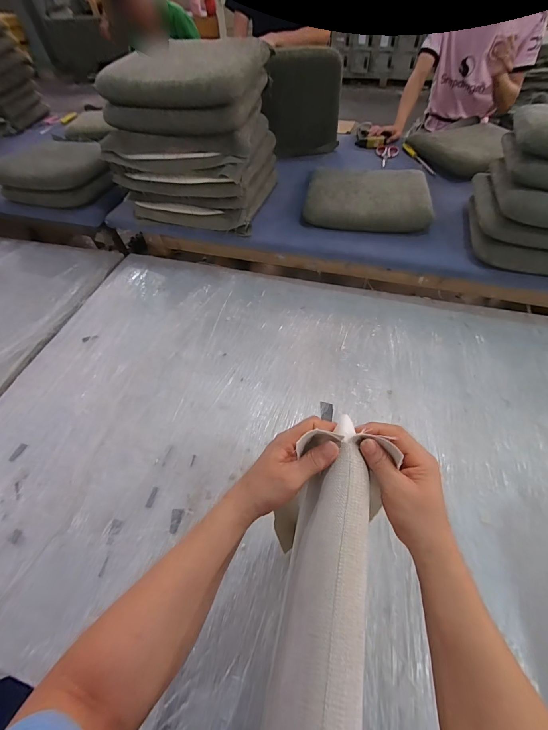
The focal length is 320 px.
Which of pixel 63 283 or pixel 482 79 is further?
pixel 482 79

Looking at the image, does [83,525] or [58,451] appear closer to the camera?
[83,525]

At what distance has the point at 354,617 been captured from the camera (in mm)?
268

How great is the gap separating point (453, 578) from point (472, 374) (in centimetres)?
74.4

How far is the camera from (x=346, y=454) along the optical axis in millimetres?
350

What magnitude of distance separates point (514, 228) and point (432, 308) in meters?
0.29

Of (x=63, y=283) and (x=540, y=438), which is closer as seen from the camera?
(x=540, y=438)

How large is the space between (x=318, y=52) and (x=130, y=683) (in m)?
1.64

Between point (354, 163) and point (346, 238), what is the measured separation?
21.23 inches

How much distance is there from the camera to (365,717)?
1.745ft

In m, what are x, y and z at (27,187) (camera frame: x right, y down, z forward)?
(-0.948, -0.682, 1.215)

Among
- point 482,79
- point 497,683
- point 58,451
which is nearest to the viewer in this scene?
point 497,683

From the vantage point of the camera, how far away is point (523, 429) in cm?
80.5

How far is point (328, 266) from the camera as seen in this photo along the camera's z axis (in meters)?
1.19

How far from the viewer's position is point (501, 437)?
31.23 inches

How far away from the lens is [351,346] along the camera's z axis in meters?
0.98

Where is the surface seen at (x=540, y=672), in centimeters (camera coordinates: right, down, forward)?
(46.2, 53.4, 54.7)

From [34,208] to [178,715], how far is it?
1.75 m

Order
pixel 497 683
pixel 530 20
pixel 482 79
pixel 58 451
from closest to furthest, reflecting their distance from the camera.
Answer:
pixel 497 683 < pixel 58 451 < pixel 530 20 < pixel 482 79

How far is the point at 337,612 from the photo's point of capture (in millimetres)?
264

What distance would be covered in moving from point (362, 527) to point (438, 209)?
1.25 m

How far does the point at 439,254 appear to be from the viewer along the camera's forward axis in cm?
105.0

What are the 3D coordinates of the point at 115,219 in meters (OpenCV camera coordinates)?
(-0.633, -0.579, 1.258)
